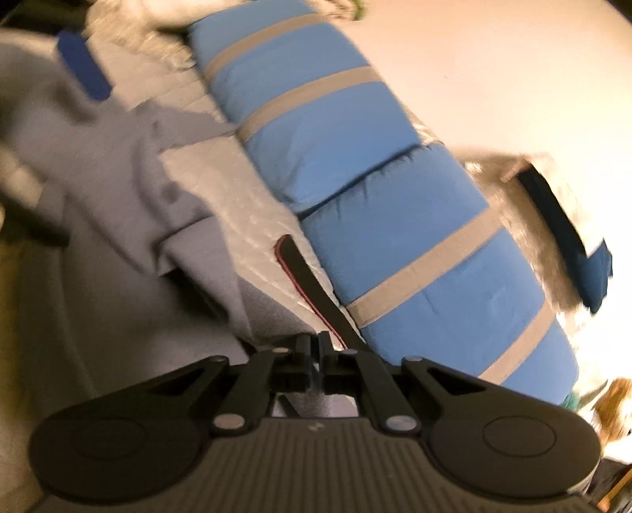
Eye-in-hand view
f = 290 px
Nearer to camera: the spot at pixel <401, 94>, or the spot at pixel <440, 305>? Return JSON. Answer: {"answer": "spot at pixel <440, 305>"}
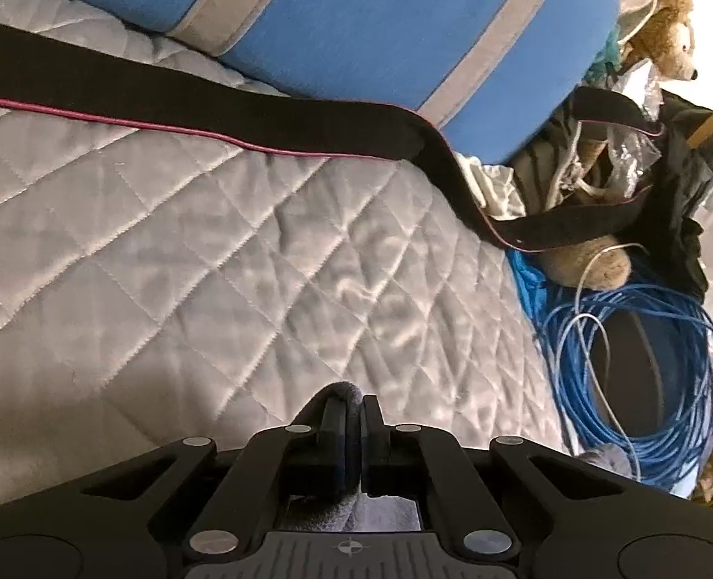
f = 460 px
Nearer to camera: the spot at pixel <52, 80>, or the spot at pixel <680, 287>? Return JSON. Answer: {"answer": "spot at pixel <52, 80>"}
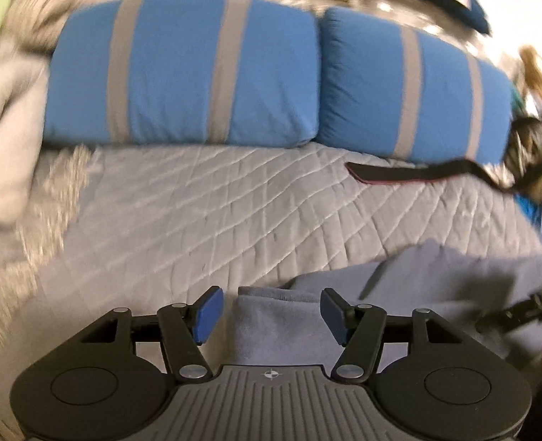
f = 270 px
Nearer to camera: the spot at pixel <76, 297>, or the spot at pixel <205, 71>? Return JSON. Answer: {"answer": "spot at pixel <76, 297>"}
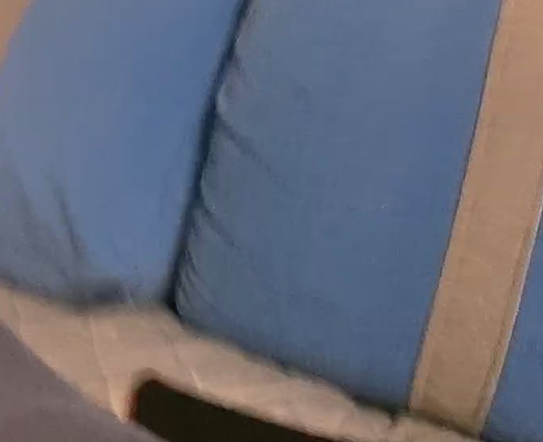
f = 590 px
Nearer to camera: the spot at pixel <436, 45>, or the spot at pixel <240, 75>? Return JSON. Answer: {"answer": "spot at pixel <436, 45>"}
